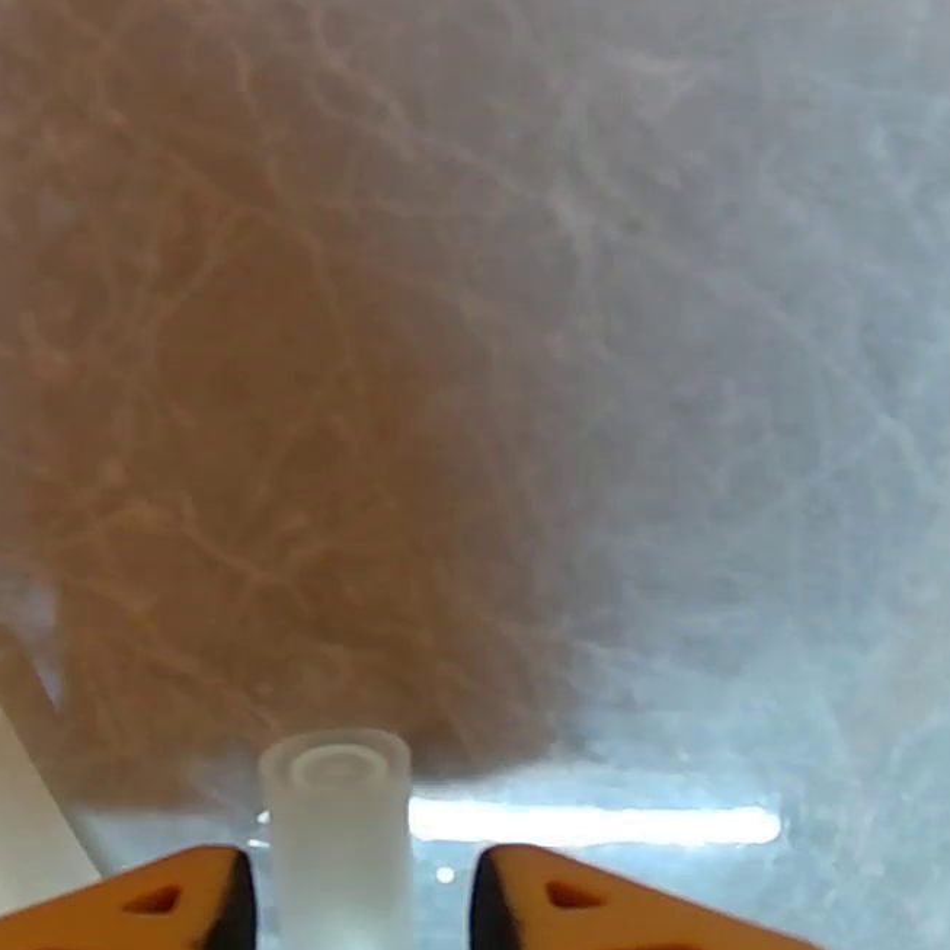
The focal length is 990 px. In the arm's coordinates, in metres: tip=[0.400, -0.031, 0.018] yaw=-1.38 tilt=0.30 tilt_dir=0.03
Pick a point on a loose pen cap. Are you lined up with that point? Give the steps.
Loose pen cap: pixel (333, 811)
Where the gripper would land: (283, 805)
Offset right in the image ≈ 0.006 m
Offset up in the image ≈ -0.001 m
Image right, in the arm's axes = (cos(yaw), sin(yaw)) = (cos(-1.38), sin(-1.38)) = (0.190, -0.982)
Image up, in the arm's axes = (-sin(yaw), cos(yaw)) = (0.982, 0.190)
Move = offset right × image right + offset up × image up = 0.006 × (0.190, -0.982) + (-0.001) × (0.982, 0.190) = (0.000, -0.006) m
Goal = tip + move = (0.400, -0.031) + (0.000, -0.006) = (0.400, -0.037) m
Length of the move = √(0.000² + (-0.006)²) = 0.006 m
Lined up (within 0.02 m)? 0.006 < 0.02, so yes
